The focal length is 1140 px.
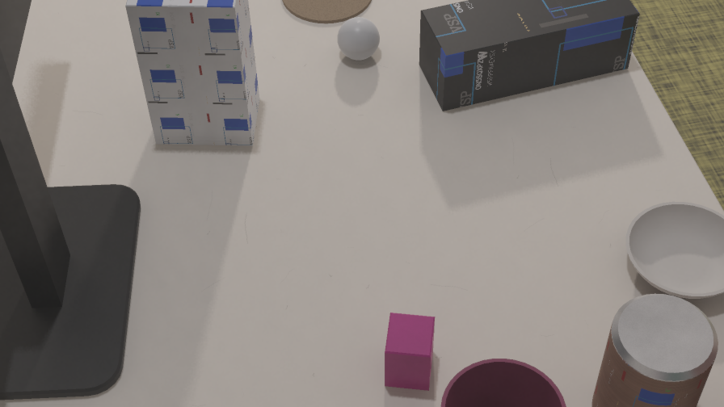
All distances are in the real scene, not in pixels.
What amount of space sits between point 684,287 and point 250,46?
44.2 cm

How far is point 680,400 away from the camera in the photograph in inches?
31.42

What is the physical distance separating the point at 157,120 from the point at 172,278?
0.165 metres

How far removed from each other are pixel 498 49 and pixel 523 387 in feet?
1.171

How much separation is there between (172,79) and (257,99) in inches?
4.33

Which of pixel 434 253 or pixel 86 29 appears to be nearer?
pixel 434 253

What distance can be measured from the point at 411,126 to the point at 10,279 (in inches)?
15.50

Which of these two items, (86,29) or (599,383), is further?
(86,29)

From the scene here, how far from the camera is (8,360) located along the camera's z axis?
910 millimetres

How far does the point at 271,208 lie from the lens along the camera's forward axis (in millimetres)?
1024

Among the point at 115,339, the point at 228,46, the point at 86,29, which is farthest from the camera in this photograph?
the point at 86,29

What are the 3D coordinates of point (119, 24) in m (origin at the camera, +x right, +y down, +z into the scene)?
(-0.256, -0.188, 1.195)

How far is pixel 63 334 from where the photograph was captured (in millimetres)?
925

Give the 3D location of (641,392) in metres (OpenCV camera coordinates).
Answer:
(0.196, 0.133, 0.795)

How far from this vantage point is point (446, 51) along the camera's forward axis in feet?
3.451

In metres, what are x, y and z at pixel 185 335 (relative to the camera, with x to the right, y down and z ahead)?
(-0.145, 0.109, 0.935)

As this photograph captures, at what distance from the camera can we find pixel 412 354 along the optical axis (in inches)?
33.88

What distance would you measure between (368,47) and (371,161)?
133 millimetres

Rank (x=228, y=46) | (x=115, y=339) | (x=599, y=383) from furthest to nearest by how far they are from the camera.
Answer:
1. (x=228, y=46)
2. (x=115, y=339)
3. (x=599, y=383)

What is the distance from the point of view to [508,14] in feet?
3.557

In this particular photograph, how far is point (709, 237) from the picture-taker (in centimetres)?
98.3

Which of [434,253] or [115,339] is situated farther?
[434,253]

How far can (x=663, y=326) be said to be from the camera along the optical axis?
0.800 metres
